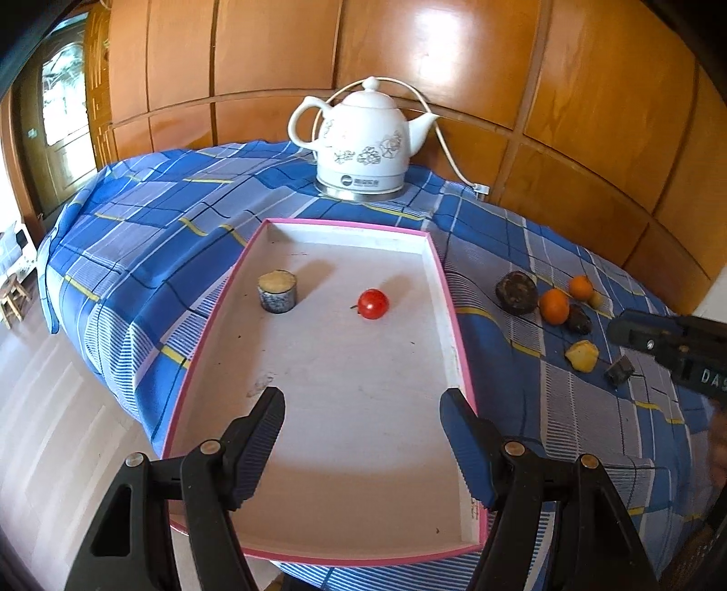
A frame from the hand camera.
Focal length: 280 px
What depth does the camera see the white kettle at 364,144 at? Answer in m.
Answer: About 0.341 meters from the camera.
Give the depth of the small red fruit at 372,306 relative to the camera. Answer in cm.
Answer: Depth: 22.9 centimeters.
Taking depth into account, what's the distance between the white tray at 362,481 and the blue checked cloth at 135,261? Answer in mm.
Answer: Around 334 millimeters, point to point.
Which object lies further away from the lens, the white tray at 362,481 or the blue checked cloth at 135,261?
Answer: My answer is the blue checked cloth.
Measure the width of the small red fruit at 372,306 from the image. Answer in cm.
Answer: It measures about 2.5 centimeters.
